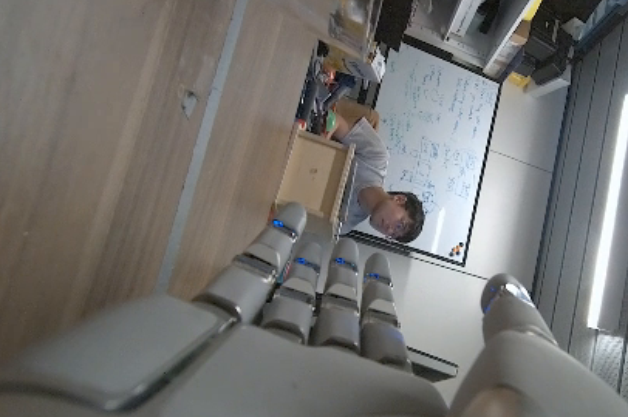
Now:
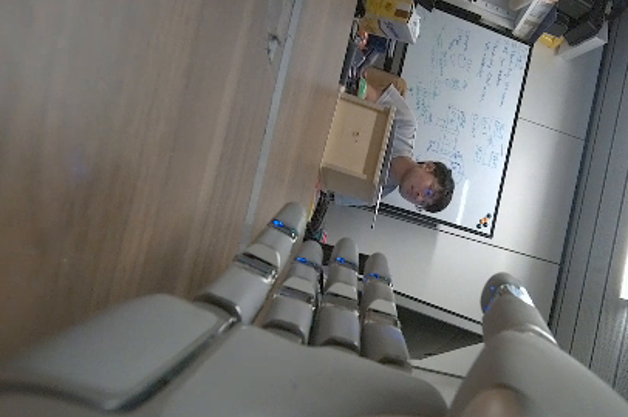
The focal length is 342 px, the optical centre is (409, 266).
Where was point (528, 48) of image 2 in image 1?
[497, 86]
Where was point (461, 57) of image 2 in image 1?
[434, 92]
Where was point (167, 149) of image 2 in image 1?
[19, 230]
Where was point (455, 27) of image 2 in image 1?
[428, 63]
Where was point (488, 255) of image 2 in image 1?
[461, 283]
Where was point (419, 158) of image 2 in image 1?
[392, 187]
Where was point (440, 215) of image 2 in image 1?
[412, 244]
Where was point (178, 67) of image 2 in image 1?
[33, 144]
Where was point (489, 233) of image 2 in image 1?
[461, 262]
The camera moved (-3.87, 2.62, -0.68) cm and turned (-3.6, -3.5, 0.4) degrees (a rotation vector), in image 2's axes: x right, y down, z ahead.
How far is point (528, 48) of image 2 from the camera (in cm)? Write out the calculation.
Same point in image 1: (497, 86)
Lens distortion: small, but non-square pixels can throw off triangulation
Estimated depth: about 212.5 cm
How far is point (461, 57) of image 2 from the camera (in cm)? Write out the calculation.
Same point in image 1: (434, 92)
Lens distortion: small, but non-square pixels can throw off triangulation
Estimated depth: about 205.4 cm
